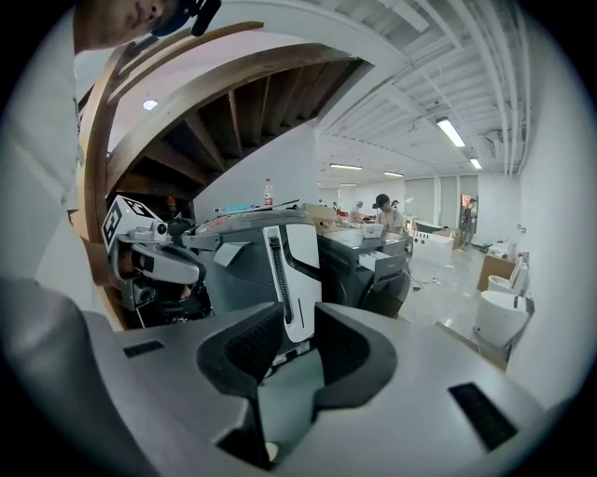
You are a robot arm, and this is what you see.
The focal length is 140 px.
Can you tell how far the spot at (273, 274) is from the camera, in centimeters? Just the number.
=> 65.6
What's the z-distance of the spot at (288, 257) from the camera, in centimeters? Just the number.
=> 69.4
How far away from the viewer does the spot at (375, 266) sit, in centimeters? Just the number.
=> 60.3
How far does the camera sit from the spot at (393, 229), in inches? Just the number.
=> 69.8
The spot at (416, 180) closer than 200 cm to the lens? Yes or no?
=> no
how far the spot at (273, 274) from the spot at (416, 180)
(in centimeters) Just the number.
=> 641.8
